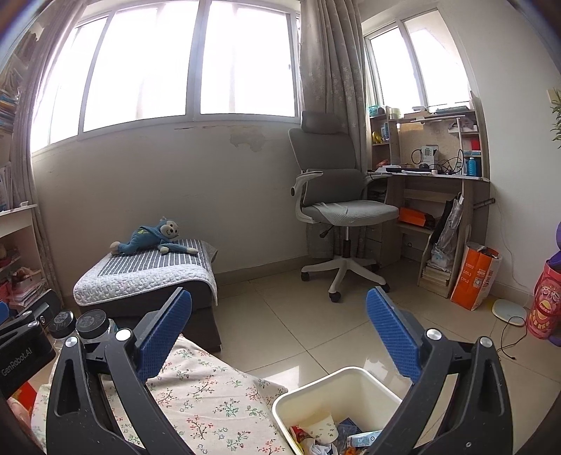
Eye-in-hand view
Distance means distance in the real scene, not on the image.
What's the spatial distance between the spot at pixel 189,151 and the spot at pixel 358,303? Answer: 4.2 feet
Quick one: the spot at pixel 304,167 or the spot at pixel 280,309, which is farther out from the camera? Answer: The spot at pixel 304,167
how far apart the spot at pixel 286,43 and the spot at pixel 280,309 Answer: 6.2 feet
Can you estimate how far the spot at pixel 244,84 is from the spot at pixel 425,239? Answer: 5.6 feet
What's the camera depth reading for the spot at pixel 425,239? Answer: 4.5 feet
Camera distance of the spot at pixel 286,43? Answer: 4.1 feet
